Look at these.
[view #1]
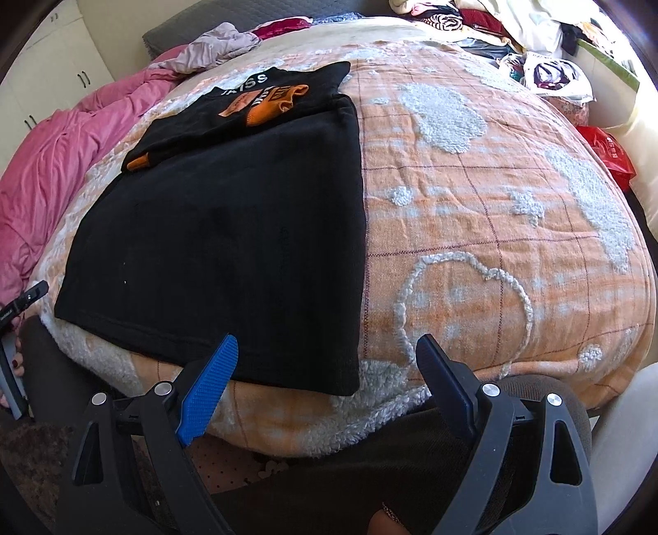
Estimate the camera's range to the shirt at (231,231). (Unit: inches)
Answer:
6.8 in
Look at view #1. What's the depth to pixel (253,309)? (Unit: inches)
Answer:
5.8 in
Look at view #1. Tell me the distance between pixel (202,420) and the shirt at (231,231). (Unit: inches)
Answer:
5.3 in
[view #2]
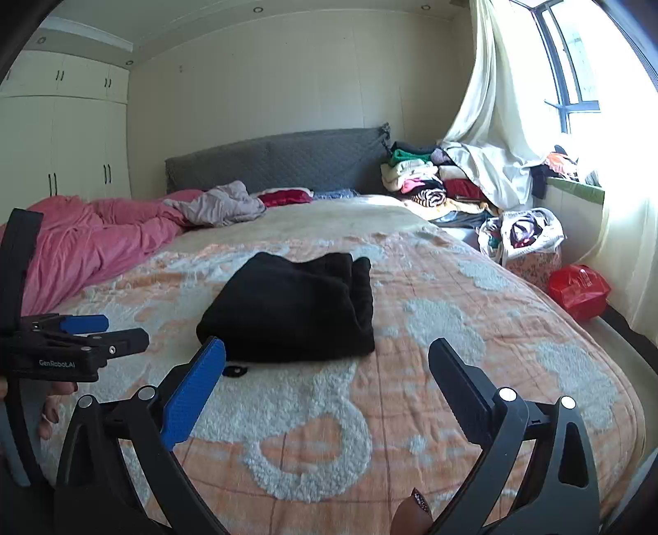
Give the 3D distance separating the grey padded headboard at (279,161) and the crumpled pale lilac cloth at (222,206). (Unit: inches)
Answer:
41.1 in
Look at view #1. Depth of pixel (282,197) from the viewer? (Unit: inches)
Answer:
6.9 in
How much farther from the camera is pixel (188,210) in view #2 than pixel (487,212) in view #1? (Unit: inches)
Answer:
40.5 in
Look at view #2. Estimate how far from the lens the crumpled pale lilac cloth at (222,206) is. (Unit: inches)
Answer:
47.8 in
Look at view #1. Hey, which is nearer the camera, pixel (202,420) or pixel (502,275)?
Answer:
Pixel (202,420)
